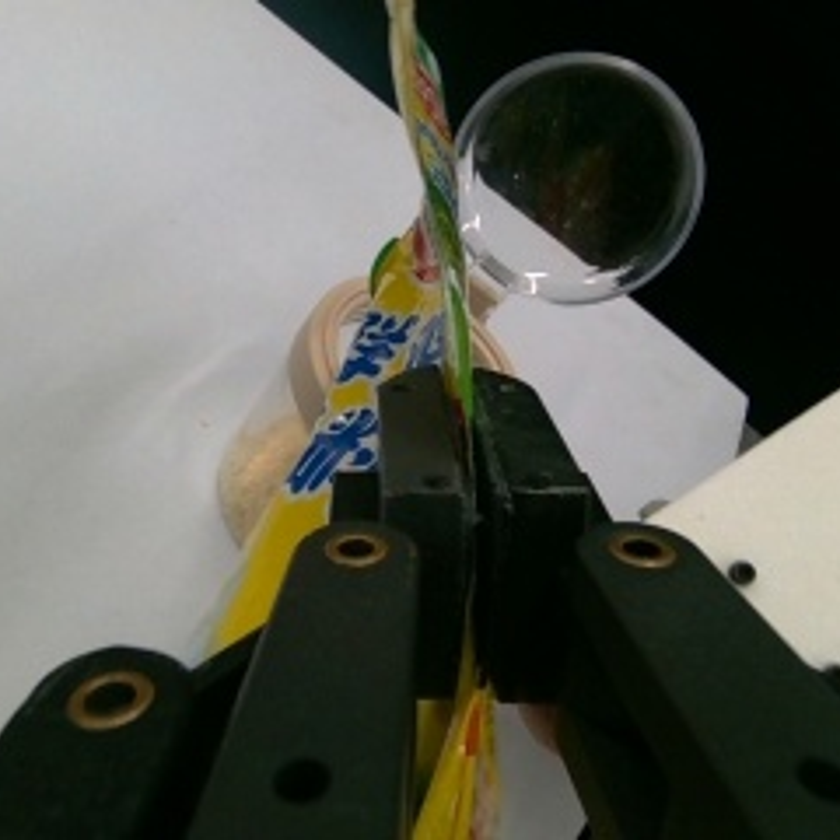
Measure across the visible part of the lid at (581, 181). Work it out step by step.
Real size: about 7.7 cm
Endpoints: (581, 54), (581, 302)
Size in pixels = 302 - 54 = 248 px
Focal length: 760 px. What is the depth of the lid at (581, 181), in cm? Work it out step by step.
Distance = focal length * real size / size in pixels = 760 * 7.7 / 248 = 23.6 cm
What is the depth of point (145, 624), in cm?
25.8
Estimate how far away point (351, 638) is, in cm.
6.3
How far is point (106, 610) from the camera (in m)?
0.254
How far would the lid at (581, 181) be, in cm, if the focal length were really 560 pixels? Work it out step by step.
Distance = focal length * real size / size in pixels = 560 * 7.7 / 248 = 17.4 cm
